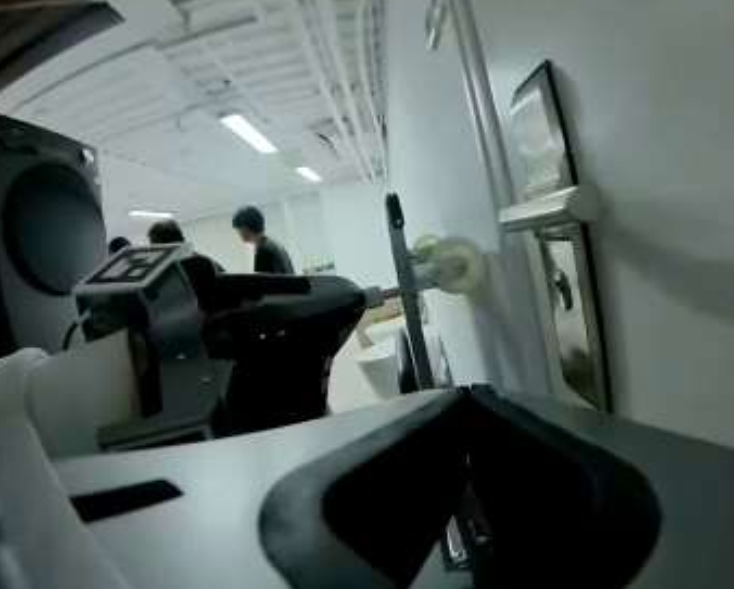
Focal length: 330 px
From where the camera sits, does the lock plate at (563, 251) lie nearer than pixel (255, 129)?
Yes.
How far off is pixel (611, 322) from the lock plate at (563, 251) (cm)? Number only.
7.4
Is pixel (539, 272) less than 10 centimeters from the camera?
No.
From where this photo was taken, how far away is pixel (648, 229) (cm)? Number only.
14.8
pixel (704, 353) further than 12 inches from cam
No.
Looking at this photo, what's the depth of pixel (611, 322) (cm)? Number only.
21.8
